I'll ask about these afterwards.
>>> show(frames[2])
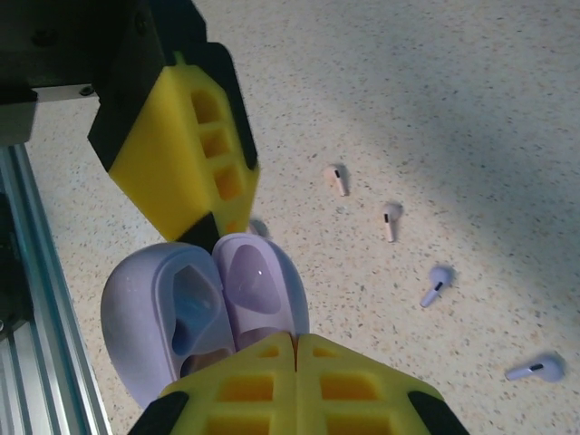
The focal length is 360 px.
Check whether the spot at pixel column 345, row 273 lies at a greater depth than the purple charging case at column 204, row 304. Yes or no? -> Yes
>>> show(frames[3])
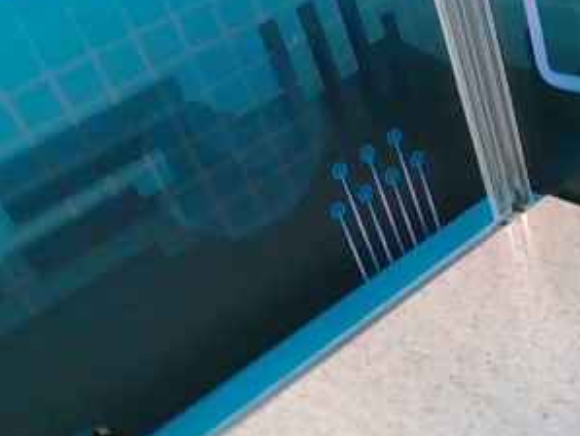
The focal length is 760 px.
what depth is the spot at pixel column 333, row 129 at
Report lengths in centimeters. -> It's 77.8 cm away.
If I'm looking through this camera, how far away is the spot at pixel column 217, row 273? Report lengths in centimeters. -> Estimated at 75.9 cm.
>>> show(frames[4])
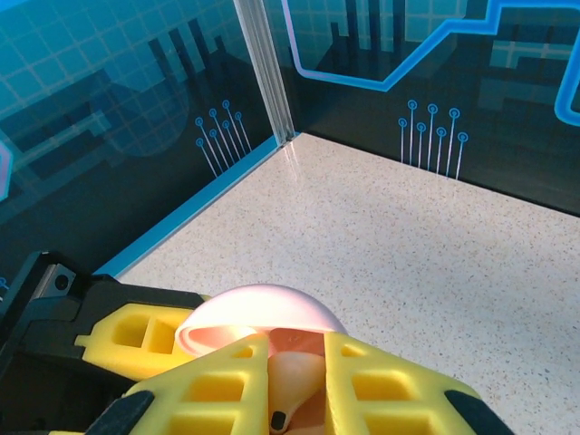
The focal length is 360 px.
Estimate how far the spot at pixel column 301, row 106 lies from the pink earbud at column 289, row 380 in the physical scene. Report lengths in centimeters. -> My estimate is 79.0 cm.
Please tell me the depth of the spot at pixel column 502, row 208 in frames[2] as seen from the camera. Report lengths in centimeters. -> 27.9 cm.
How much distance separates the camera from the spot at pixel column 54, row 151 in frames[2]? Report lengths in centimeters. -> Looks like 47.2 cm.
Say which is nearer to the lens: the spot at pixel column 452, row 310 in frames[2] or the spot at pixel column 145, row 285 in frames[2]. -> The spot at pixel column 145, row 285 in frames[2] is closer.
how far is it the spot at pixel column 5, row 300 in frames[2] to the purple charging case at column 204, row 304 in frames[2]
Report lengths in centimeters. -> Estimated: 41.2 cm.
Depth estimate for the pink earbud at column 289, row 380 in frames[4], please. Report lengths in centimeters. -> The camera is 8.4 cm from the pink earbud at column 289, row 380 in frames[4].
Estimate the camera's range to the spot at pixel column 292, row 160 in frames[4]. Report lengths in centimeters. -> That's 78.5 cm.
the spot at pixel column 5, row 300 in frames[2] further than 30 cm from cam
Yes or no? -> Yes
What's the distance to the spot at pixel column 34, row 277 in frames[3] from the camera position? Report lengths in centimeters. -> Depth: 67.7 cm.
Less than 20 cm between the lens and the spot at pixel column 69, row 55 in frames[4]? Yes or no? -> No
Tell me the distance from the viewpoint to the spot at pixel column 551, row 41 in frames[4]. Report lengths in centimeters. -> Around 42.1 cm.
